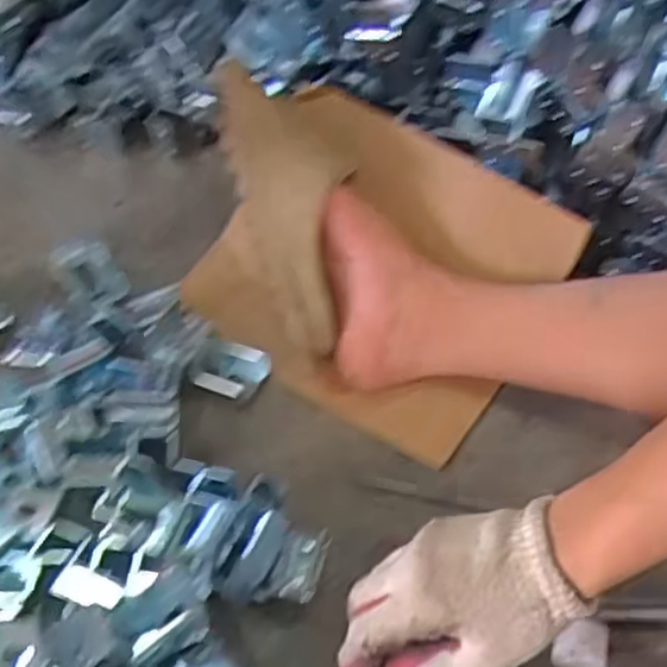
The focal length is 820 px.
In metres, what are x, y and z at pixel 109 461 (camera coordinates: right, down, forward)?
(-0.168, 0.098, 0.632)

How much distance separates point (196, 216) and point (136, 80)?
0.152 meters

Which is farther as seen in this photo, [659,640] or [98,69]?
[98,69]

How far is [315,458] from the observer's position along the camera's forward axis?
664 millimetres

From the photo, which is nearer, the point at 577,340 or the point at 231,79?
the point at 577,340

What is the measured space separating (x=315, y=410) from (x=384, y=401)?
0.059m

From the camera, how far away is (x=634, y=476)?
0.400 meters

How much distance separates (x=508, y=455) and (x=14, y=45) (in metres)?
0.716

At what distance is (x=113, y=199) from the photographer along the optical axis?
87.4 centimetres

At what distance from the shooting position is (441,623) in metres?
0.419

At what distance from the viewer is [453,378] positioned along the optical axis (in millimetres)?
673

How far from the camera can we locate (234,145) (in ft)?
2.147

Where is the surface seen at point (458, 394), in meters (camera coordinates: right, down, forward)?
(0.105, 0.051, 0.676)

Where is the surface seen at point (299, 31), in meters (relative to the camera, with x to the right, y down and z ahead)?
(-0.031, -0.284, 0.800)

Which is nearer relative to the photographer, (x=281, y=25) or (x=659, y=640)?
(x=659, y=640)

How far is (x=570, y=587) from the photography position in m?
0.416

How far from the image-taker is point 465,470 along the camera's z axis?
25.51 inches

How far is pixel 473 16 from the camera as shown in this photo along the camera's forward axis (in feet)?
2.438

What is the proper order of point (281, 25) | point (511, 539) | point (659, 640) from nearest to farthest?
point (511, 539) < point (659, 640) < point (281, 25)

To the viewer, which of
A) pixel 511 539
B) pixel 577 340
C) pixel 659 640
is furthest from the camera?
pixel 577 340

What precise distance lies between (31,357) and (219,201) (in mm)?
294

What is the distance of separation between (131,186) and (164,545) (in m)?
0.439

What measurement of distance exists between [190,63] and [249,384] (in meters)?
0.357
